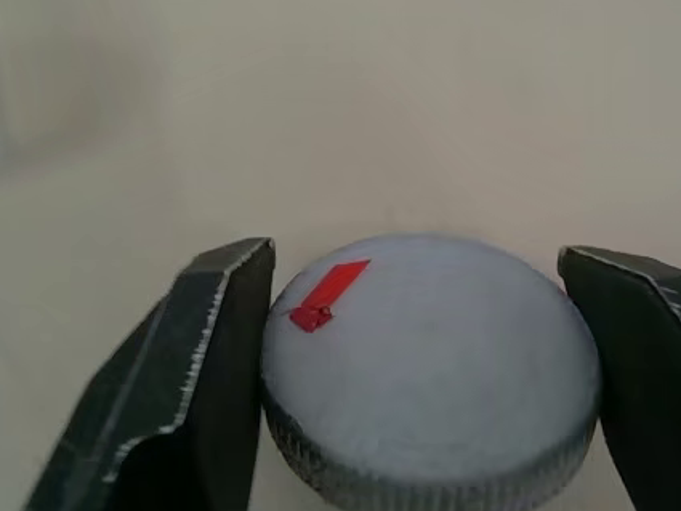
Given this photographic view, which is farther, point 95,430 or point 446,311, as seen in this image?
point 446,311

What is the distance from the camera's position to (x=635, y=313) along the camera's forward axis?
78 mm

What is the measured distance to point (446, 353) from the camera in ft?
0.27

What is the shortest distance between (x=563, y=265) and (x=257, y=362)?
5.1 cm

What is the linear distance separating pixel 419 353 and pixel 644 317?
1.10 inches

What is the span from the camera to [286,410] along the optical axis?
0.08 metres

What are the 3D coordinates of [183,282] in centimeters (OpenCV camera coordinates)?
(-1.9, 0.3, 7.7)

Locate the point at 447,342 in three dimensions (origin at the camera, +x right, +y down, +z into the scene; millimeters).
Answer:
(14, 11, 83)

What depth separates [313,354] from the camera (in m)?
0.09

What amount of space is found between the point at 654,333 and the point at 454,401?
2.5cm

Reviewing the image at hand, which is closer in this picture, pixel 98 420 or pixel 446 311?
pixel 98 420

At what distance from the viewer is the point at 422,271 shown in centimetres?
9.3

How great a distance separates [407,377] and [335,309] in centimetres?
1.5

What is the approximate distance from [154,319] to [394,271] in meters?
0.04

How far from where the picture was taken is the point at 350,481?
7.5 centimetres

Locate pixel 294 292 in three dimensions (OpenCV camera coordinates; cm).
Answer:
(-0.7, 0.5, 9.4)

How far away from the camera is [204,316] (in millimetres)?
70

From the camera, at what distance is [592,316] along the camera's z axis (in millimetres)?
91

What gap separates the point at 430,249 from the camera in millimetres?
97
